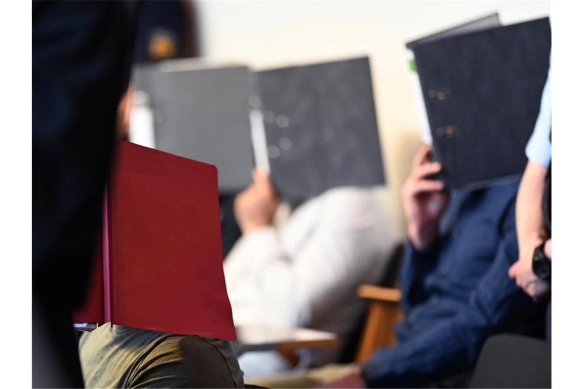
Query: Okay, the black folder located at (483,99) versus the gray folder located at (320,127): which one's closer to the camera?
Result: the black folder
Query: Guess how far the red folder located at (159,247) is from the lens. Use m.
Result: around 2.02 meters
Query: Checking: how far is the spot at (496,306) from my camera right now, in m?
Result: around 2.59 meters
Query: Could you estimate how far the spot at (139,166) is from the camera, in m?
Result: around 2.02 meters
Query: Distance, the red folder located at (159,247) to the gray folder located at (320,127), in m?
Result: around 1.88 meters
